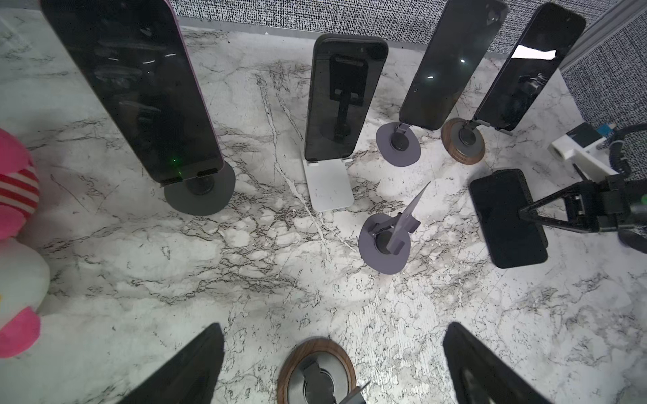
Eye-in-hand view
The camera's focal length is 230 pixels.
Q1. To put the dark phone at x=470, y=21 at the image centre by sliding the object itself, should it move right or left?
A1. left

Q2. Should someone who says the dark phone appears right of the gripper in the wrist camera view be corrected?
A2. no

